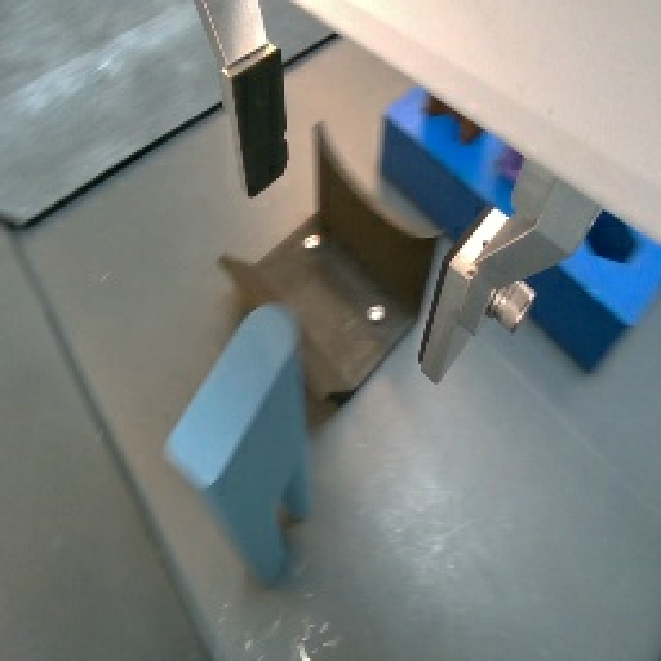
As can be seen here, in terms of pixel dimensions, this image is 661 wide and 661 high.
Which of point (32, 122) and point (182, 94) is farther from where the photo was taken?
point (182, 94)

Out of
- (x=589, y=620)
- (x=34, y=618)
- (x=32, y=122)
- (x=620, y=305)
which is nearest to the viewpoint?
(x=34, y=618)

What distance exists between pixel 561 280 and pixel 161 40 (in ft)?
1.339

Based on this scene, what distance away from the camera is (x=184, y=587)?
9.63 inches

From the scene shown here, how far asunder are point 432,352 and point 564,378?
0.734 feet

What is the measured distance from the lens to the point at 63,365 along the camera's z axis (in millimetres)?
296

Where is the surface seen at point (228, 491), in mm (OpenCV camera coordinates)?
(-31, 40, 132)

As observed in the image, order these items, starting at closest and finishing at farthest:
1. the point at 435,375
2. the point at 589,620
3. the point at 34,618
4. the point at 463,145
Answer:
the point at 435,375
the point at 34,618
the point at 589,620
the point at 463,145

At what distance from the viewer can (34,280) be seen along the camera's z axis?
34.5 centimetres

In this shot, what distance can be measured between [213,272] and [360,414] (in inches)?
6.20

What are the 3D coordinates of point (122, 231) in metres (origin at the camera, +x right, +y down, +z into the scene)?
(-0.185, -0.069, 0.369)

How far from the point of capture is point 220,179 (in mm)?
396

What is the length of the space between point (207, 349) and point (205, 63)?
0.842ft

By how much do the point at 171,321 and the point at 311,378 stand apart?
0.445ft

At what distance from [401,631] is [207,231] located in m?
0.284

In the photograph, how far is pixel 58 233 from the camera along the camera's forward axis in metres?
0.369

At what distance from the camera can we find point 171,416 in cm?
29.2

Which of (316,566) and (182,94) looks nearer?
(316,566)

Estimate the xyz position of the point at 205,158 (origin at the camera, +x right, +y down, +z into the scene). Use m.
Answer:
(-0.120, -0.131, 0.409)

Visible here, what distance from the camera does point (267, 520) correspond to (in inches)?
7.32

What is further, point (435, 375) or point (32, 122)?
point (32, 122)

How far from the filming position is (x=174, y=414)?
0.959ft

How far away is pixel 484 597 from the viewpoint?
24.0 cm
